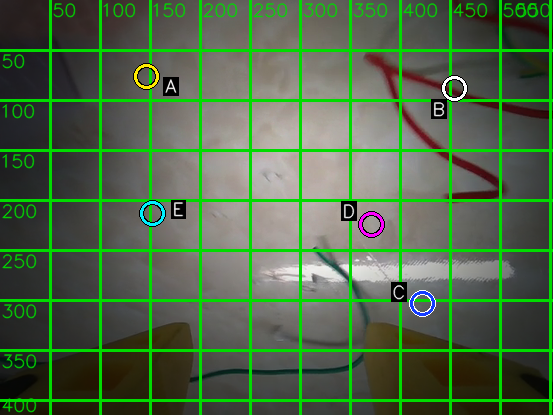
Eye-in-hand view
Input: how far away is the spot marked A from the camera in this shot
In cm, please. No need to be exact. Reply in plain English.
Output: Looking through the camera, the spot marked A is about 23 cm away.
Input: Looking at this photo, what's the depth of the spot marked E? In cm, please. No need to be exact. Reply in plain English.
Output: The camera is separated from the spot marked E by 26 cm.
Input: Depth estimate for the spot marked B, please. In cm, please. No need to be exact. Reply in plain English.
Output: The spot marked B sits 16 cm from the camera.
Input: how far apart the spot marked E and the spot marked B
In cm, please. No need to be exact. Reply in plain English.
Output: The distance of the spot marked E from the spot marked B is about 22 cm.
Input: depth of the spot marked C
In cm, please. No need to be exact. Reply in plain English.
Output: The spot marked C has a depth from the camera of 19 cm.
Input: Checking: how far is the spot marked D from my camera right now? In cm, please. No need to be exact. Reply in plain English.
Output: The spot marked D is at a depth of 19 cm.
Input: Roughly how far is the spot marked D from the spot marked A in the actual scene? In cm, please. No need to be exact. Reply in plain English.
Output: A string stretched from the spot marked D to the spot marked A would measure 18 cm.
